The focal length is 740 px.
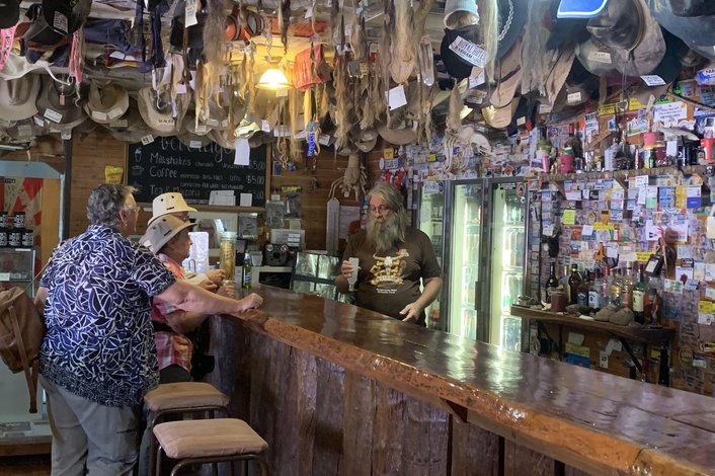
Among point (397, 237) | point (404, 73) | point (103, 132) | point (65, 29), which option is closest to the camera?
point (65, 29)

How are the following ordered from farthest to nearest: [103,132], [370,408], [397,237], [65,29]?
1. [103,132]
2. [397,237]
3. [65,29]
4. [370,408]

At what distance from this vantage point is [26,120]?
24.0 ft

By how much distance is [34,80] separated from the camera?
21.9 feet

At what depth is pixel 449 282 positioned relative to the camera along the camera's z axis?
720 centimetres

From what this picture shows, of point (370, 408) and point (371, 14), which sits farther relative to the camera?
point (371, 14)

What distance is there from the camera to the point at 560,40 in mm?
3842

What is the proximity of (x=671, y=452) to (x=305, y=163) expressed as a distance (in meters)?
7.84

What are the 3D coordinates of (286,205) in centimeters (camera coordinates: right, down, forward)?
(-85, -39, 878)

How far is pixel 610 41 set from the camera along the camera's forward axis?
141 inches

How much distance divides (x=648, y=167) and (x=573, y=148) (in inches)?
30.6

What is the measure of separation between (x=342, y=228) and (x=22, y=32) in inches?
187

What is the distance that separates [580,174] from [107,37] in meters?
3.47

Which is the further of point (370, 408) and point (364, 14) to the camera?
point (364, 14)

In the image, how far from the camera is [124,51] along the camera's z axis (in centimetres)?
514

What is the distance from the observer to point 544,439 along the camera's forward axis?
154 centimetres

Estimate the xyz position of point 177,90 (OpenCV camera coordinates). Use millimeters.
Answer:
(-1304, -1069, 5371)

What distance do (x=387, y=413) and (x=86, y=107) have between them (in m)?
5.54

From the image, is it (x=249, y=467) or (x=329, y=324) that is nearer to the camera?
(x=329, y=324)

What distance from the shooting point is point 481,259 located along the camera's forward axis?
664cm

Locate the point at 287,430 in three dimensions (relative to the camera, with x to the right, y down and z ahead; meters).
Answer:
(-0.31, 0.85, 3.27)

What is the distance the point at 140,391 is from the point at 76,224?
5277 millimetres

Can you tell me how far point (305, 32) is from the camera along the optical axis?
5.14m
